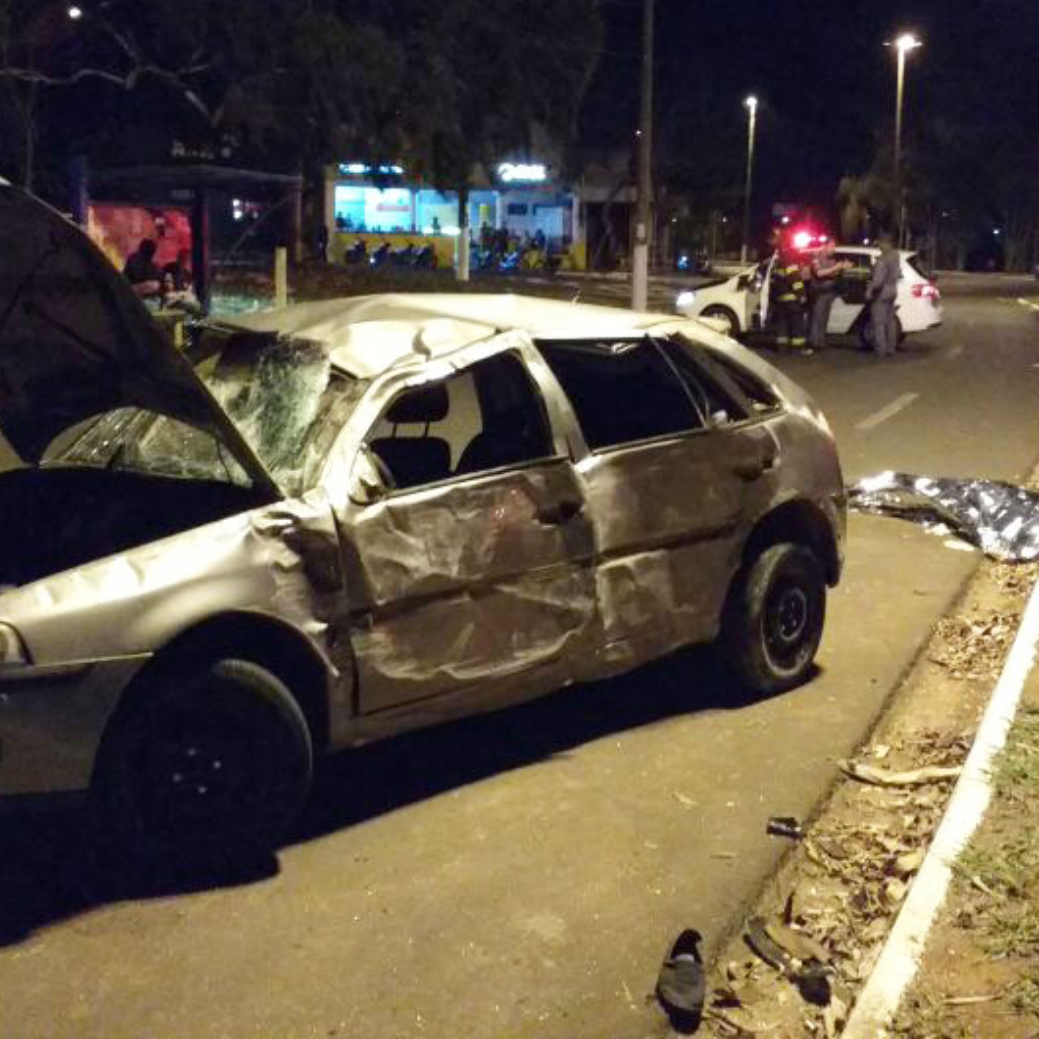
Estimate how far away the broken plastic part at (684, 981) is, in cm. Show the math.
Endpoints: (685, 928), (685, 1034)
Real size ≈ 27.4 cm
Size in pixels = 1034 − 928 = 106 px
Focal length ≈ 1540 px
Distance = focal length × real size ÷ size in pixels = 1540 × 27.4 ÷ 106 = 398.1 cm
